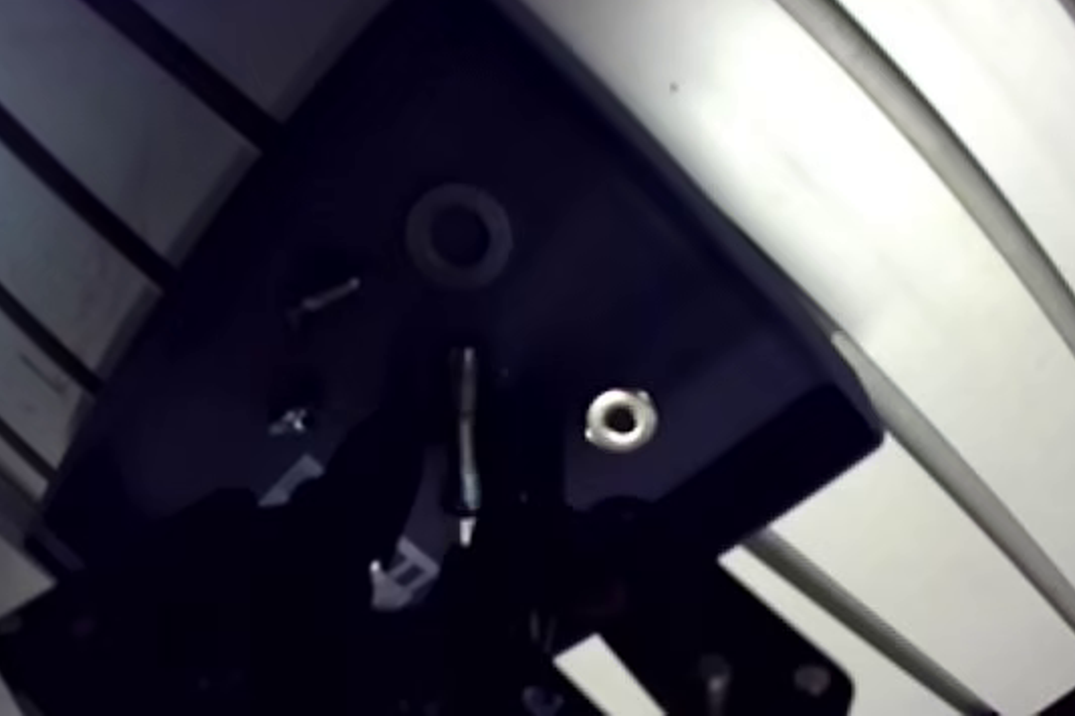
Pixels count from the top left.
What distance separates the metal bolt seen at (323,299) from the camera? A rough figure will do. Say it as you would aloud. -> six inches
